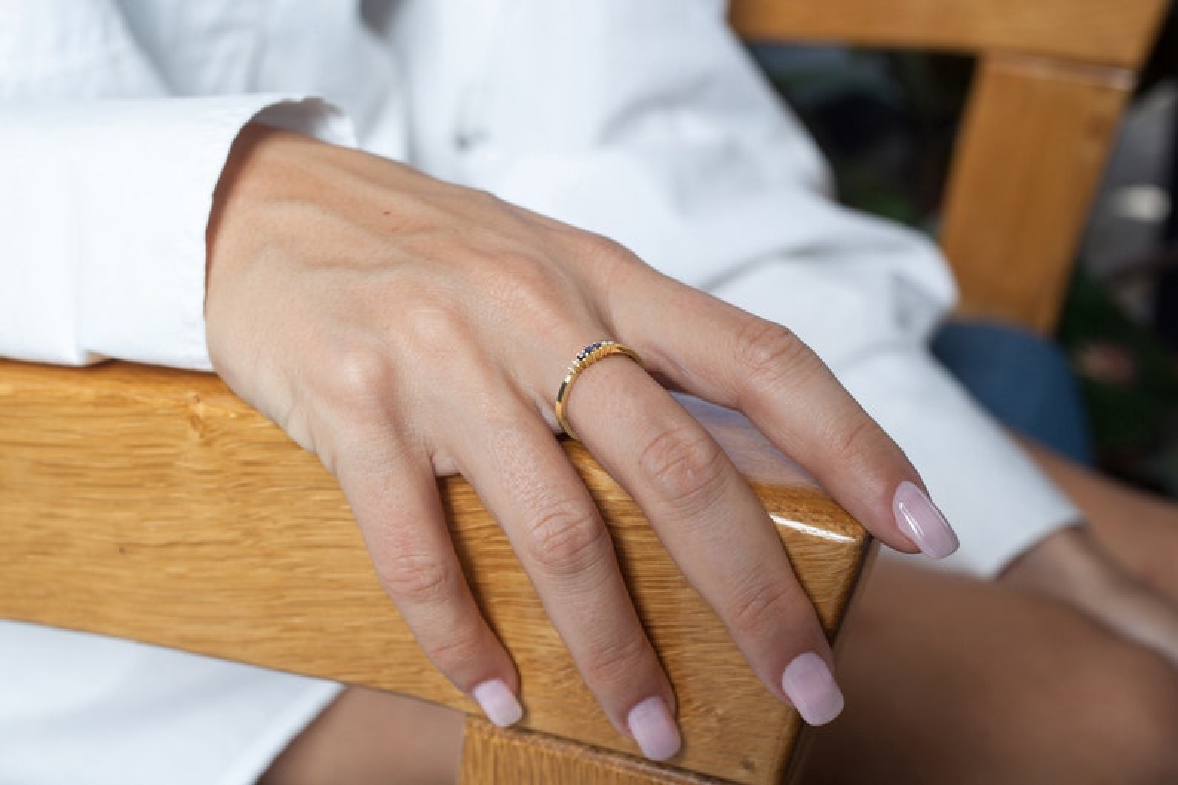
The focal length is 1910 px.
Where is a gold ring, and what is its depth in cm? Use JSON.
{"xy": [580, 367], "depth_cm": 36.5}
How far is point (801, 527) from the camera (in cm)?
35.1
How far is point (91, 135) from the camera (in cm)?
40.5
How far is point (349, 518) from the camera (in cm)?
37.4
